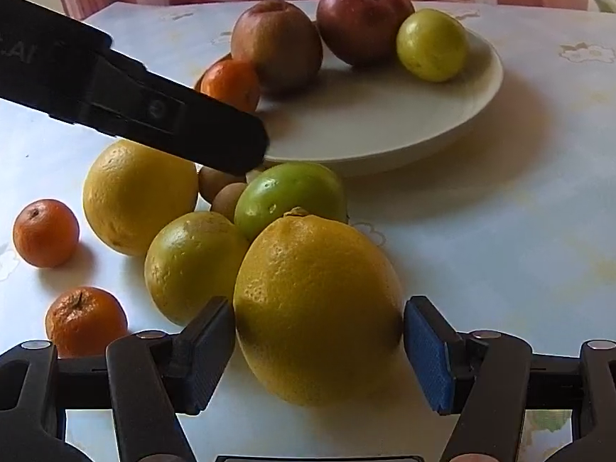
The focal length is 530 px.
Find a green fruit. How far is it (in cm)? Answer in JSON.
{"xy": [310, 186], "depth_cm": 21.0}
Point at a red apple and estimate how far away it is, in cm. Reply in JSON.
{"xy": [361, 13], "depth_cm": 33.5}
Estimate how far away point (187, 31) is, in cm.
50.9
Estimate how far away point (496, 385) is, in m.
0.08
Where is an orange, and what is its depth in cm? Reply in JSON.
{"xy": [85, 320], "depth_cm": 19.3}
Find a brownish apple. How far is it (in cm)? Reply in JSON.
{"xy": [274, 35], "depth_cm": 32.5}
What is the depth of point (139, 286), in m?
0.24
